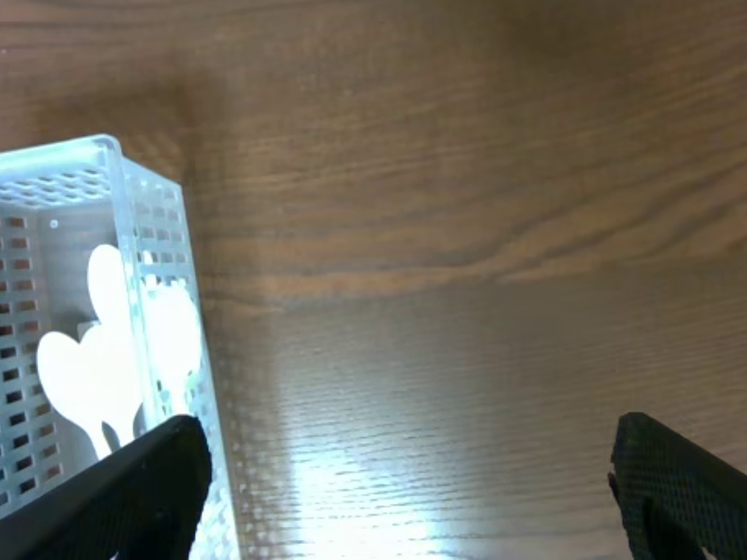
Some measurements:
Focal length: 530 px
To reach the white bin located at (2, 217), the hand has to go left.
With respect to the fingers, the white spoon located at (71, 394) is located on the left.
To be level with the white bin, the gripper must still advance 235mm.
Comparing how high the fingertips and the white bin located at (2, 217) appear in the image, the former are lower.
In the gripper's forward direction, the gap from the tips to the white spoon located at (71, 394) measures 198mm.
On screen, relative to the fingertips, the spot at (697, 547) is lower.
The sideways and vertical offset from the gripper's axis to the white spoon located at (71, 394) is 211mm left and 146mm down.
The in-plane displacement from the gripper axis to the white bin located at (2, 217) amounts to 248mm left and 40mm down.
